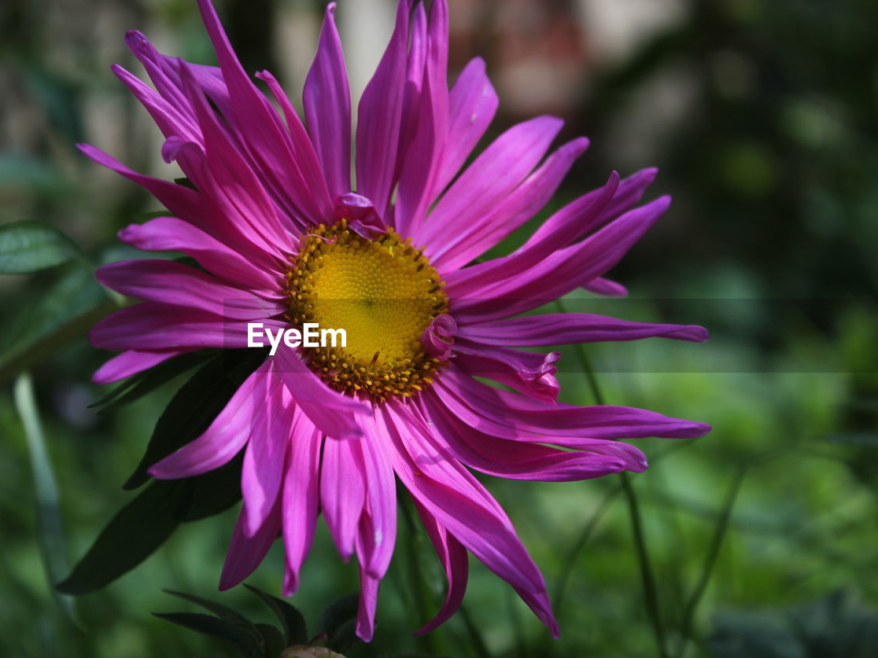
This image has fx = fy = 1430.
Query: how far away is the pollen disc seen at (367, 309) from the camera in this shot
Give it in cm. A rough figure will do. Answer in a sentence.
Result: In this image, the depth of the pollen disc seen at (367, 309) is roughly 19 cm.
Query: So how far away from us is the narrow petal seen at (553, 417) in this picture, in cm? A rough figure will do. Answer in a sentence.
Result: In this image, the depth of the narrow petal seen at (553, 417) is roughly 17 cm.
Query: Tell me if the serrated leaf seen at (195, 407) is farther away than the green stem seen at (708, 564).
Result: no
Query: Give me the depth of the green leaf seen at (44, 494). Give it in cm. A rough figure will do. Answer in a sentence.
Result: Relative to the camera, the green leaf seen at (44, 494) sits at a depth of 21 cm.
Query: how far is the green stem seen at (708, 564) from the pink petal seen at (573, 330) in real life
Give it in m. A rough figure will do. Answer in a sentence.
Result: Measured point to point, the pink petal seen at (573, 330) and the green stem seen at (708, 564) are 0.06 m apart.
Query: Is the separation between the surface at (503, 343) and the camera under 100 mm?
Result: no
